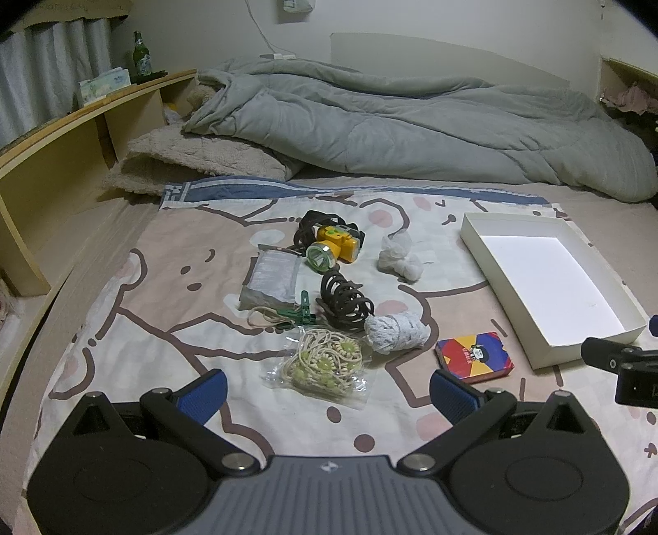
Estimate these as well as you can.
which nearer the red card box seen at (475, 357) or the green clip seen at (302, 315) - The red card box.
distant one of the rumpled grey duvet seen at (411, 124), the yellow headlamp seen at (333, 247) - The rumpled grey duvet.
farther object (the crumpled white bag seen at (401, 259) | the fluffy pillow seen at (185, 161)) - The fluffy pillow.
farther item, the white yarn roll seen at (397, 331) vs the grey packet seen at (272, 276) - The grey packet.
